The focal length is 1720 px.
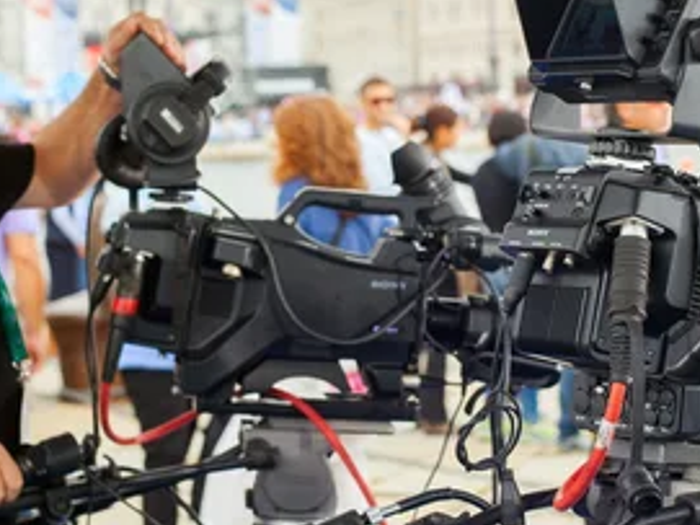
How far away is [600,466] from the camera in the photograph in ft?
5.01

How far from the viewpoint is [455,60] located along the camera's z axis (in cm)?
2761

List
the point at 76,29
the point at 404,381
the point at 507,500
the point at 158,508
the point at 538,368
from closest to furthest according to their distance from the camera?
the point at 507,500, the point at 538,368, the point at 404,381, the point at 158,508, the point at 76,29

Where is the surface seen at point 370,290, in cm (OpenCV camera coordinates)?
(3, 4, 217)

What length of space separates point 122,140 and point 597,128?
35.6 inches

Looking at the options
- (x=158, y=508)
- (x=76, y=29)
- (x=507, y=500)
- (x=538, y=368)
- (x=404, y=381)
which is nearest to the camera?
(x=507, y=500)

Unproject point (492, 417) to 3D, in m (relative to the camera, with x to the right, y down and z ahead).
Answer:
(0.13, 0.14, 1.54)

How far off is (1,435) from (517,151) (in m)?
4.60

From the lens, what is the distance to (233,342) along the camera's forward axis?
7.12ft

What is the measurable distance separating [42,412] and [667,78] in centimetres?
716

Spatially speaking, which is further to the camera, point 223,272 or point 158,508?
point 158,508

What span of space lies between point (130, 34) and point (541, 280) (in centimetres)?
101

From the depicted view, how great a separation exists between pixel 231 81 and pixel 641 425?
1.01m

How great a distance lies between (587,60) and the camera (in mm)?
1529

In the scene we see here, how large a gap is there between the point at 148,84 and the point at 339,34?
3082 cm

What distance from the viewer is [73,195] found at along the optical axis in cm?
268

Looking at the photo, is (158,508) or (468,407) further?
(158,508)

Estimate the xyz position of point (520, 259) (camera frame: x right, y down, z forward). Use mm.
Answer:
(156, -2, 1571)

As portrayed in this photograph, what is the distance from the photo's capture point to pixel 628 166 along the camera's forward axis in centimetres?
152

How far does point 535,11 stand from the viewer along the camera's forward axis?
159 centimetres

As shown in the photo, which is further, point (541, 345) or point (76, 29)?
point (76, 29)

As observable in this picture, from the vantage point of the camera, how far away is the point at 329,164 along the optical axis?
16.6ft

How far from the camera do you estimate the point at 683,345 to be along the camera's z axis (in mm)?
1501
